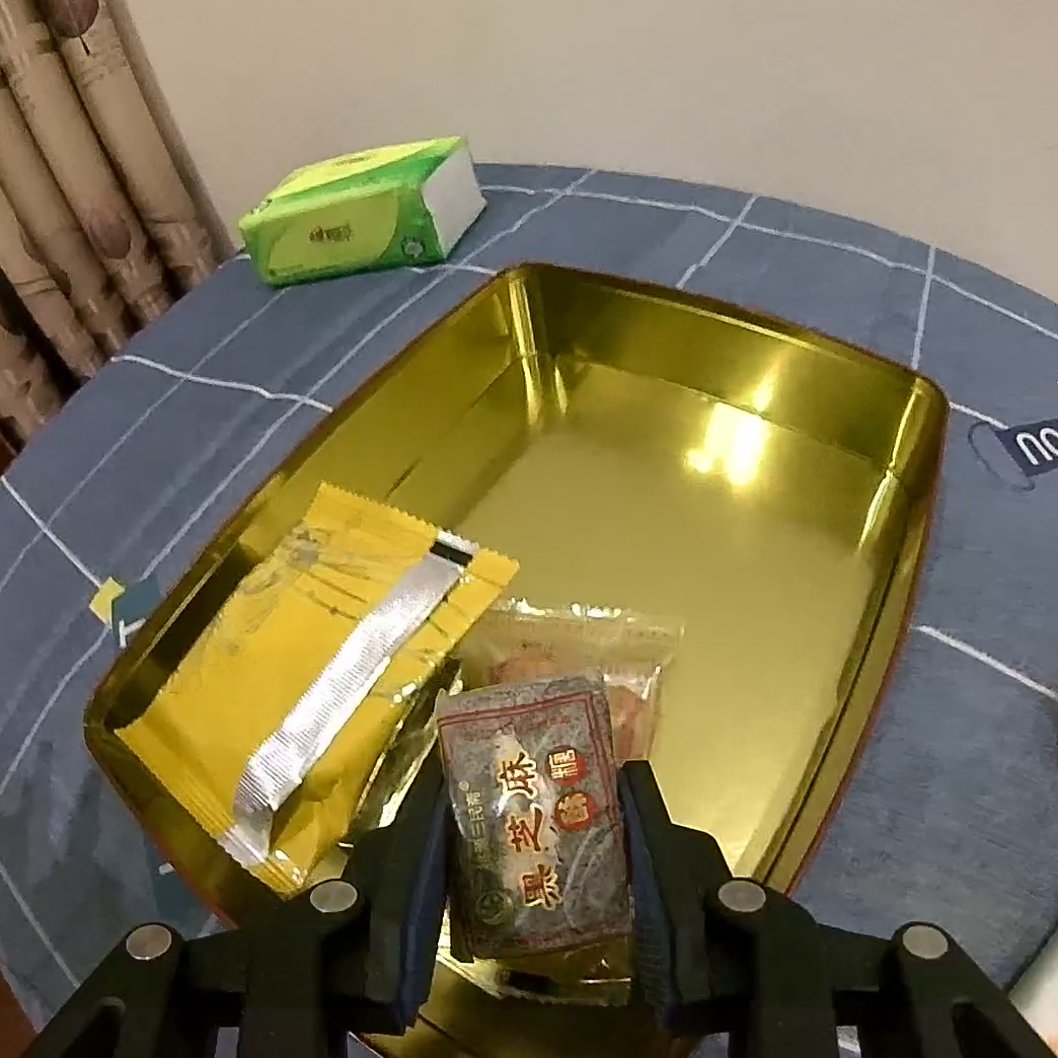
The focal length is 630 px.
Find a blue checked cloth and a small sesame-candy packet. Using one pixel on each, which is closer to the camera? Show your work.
Blue checked cloth: at (972, 815), depth ≈ 14.1 cm
Small sesame-candy packet: at (527, 755), depth ≈ 10.5 cm
Depths: 10.5 < 14.1
Closer: small sesame-candy packet
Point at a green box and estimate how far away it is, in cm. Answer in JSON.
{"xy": [386, 207], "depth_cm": 29.1}
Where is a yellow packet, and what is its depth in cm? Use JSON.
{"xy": [291, 613], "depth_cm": 15.1}
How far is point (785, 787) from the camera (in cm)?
15.5
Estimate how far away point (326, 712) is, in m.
0.137
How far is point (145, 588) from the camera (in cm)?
22.6
